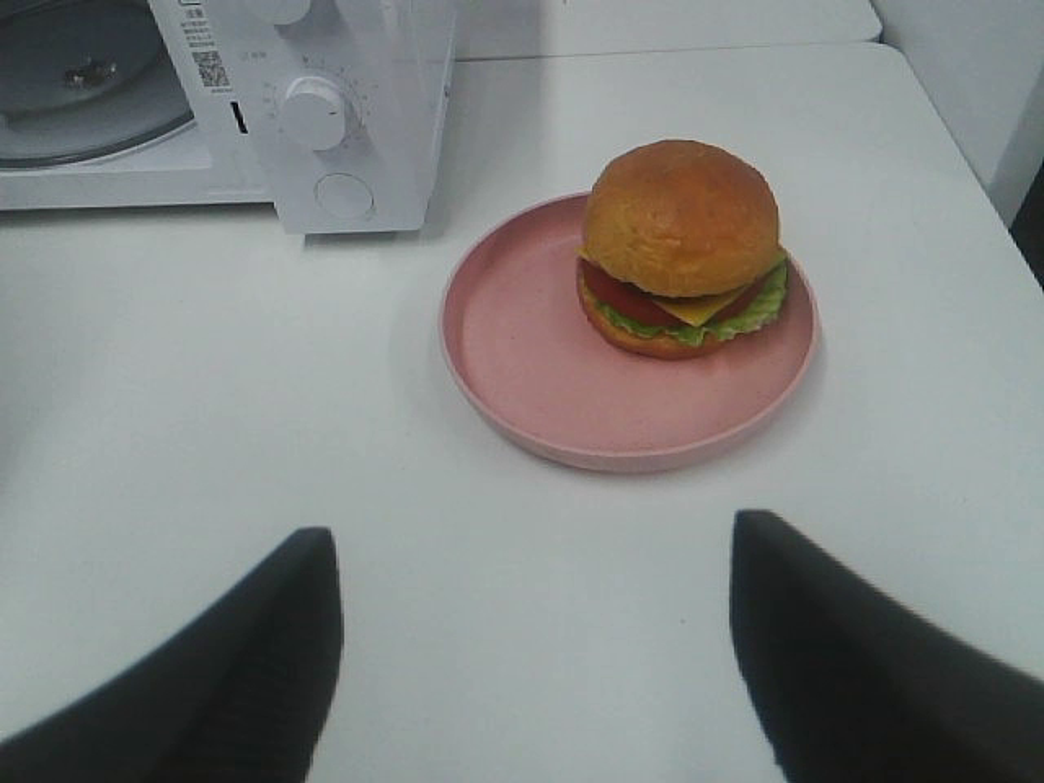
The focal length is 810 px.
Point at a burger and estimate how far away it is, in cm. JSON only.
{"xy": [682, 260], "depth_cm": 41.0}
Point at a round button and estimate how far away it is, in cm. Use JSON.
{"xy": [343, 194], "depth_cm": 50.6}
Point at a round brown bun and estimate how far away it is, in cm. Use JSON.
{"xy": [679, 216], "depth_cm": 40.8}
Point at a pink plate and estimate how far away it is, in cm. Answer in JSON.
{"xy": [584, 403], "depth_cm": 44.7}
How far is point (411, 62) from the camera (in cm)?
48.6
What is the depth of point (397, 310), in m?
0.506
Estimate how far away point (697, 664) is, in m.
0.355
